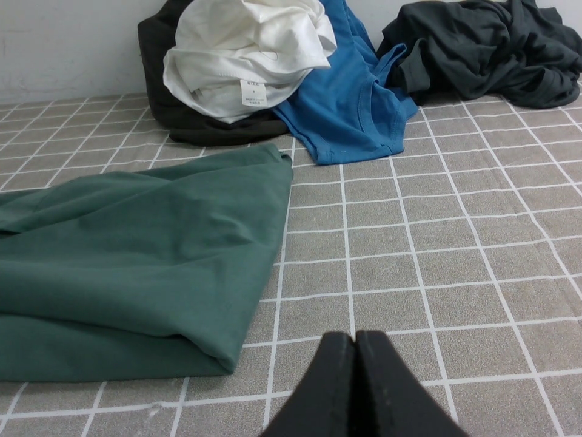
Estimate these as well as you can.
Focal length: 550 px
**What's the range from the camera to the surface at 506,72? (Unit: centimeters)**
60.3

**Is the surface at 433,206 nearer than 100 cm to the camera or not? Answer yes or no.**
Yes.

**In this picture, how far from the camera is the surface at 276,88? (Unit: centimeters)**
59.2

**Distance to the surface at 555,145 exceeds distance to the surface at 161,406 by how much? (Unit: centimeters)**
20.3

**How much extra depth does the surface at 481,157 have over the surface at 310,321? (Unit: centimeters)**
15.5

